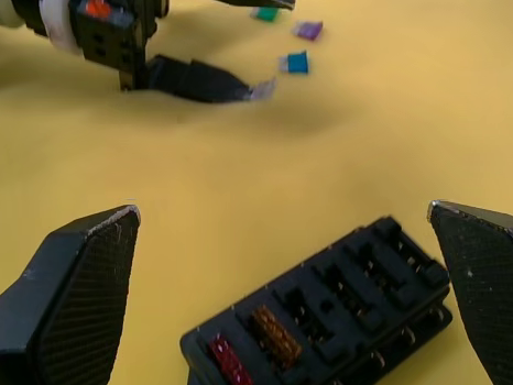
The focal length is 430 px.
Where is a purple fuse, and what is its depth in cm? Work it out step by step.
Pixel: (306, 29)
Endpoints: (293, 31), (320, 31)
Span in the image = 320 − 293 = 27 px
Physical span ≈ 2.0 cm
Distance = focal length × physical span / span in the image = 430 × 2.0 / 27 = 31.9 cm
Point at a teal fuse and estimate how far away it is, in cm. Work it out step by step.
Pixel: (294, 64)
Endpoints: (280, 62), (307, 62)
Span in the image = 307 − 280 = 27 px
Physical span ≈ 1.9 cm
Distance = focal length × physical span / span in the image = 430 × 1.9 / 27 = 30.3 cm
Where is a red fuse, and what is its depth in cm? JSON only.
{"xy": [232, 369], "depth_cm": 12.9}
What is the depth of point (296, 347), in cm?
12.9
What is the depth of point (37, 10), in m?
0.230
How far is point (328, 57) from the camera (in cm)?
29.0
